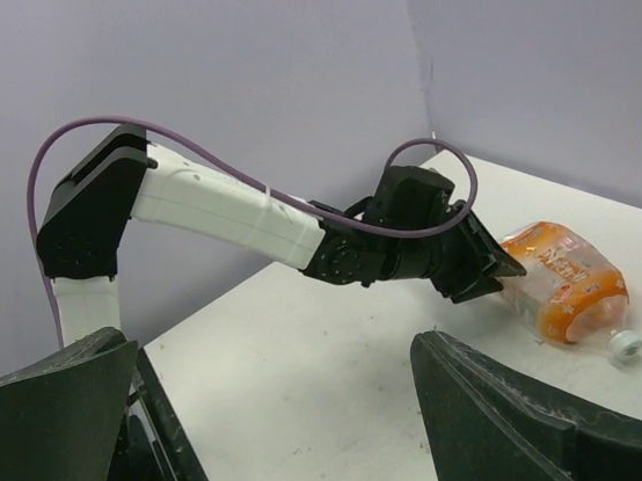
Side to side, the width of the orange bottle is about 11.4 centimetres.
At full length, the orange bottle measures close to 19.4 centimetres.
